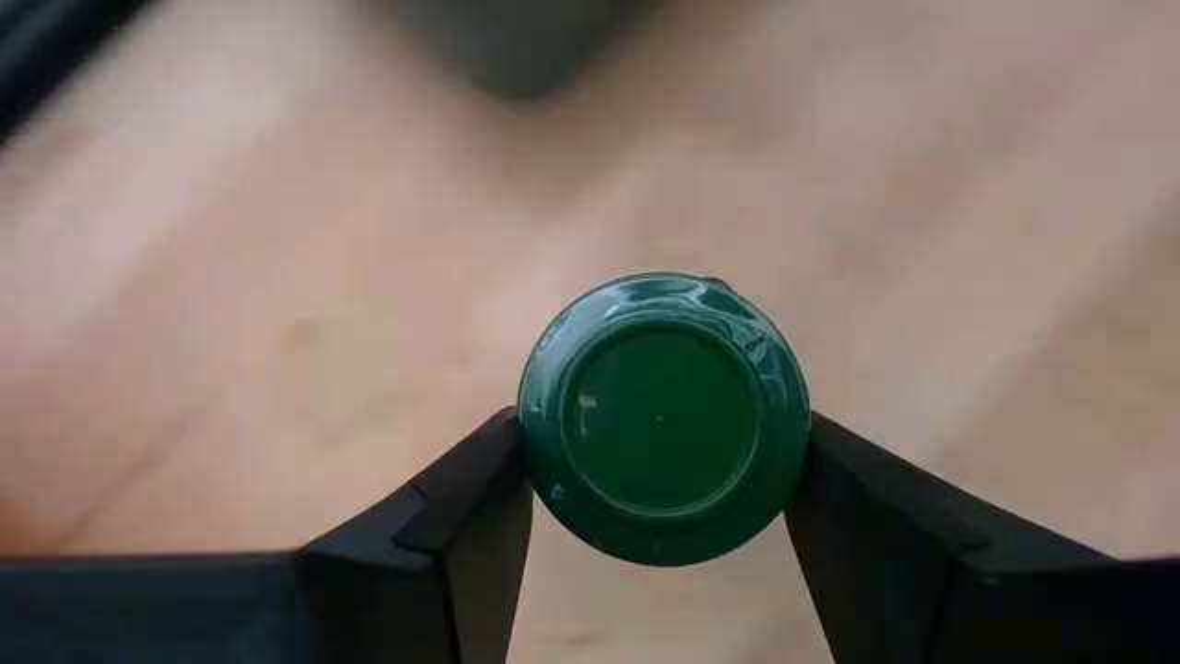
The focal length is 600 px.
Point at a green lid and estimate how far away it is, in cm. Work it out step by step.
Pixel: (662, 415)
Opposite edges: (517, 419), (810, 419)
Size in the image = 810 − 517 = 293 px
True size ≈ 4.3 cm
Depth = focal length × true size ÷ size in the image = 600 × 4.3 ÷ 293 = 8.8 cm
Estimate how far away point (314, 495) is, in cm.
19.2
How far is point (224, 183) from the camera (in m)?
0.196
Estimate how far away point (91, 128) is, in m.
0.197
